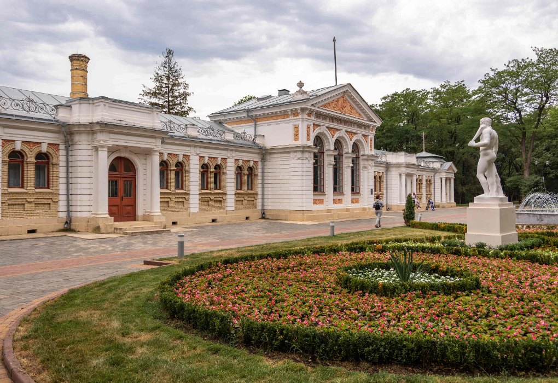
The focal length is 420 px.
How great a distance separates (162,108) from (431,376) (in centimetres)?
4837

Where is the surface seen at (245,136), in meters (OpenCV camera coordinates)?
(-2.31, -3.84, 29.34)

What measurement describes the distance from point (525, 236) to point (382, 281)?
9034 millimetres

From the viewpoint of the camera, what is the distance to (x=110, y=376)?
4520 millimetres

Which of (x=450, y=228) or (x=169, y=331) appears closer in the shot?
(x=169, y=331)

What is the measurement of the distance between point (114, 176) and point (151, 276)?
41.9ft

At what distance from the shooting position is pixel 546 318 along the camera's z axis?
5.84 metres

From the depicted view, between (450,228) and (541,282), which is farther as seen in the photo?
(450,228)

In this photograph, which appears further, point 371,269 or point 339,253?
point 339,253

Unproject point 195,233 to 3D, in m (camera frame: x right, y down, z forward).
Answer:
(-3.96, 2.00, 19.78)

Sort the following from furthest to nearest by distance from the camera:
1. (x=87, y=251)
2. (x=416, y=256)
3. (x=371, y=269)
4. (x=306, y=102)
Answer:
(x=306, y=102) > (x=87, y=251) > (x=416, y=256) > (x=371, y=269)

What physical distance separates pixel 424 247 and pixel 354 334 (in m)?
8.13

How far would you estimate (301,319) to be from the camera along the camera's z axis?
605 cm

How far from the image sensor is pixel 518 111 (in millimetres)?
45938

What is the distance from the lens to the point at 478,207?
12.8m

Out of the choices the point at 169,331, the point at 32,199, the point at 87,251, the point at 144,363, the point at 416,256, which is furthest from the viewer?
the point at 32,199

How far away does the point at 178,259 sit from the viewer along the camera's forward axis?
466 inches

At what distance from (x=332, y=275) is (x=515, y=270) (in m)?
3.99

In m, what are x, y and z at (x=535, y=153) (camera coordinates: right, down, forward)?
(31.44, -4.65, 51.41)

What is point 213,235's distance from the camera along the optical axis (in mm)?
19078

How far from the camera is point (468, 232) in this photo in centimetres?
1290

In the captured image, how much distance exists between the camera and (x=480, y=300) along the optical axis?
269 inches

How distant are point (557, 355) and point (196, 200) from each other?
871 inches
